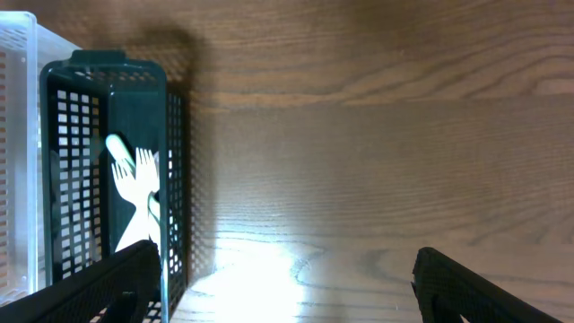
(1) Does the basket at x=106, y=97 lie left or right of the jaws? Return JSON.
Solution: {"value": "left"}
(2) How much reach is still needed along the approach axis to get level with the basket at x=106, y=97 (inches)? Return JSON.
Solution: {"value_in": 11.4}
